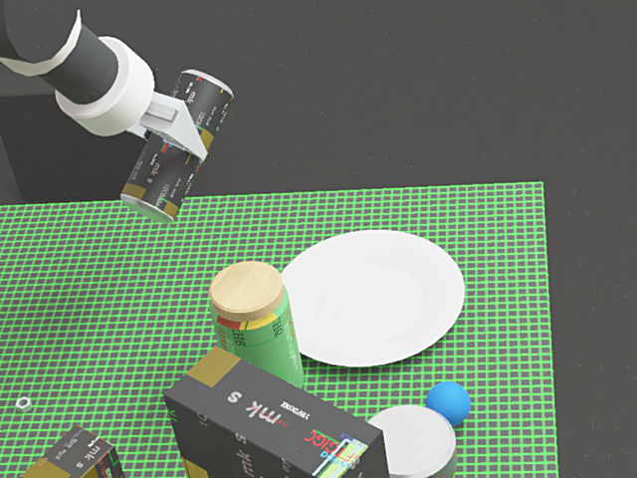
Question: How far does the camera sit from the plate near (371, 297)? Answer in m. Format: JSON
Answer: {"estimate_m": 1.44}

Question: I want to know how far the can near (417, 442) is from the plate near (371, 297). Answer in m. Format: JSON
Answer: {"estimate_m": 0.22}

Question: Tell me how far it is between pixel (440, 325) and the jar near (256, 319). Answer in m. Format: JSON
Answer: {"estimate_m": 0.20}

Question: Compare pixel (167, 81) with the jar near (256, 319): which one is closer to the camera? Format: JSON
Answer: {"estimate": "jar near (256, 319)"}

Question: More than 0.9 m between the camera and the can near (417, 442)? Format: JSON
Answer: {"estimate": true}

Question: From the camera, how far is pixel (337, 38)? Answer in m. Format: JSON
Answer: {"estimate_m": 3.45}

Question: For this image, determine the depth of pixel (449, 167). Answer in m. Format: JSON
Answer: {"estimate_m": 3.04}

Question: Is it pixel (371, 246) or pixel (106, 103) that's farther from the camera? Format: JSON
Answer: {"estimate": "pixel (371, 246)"}

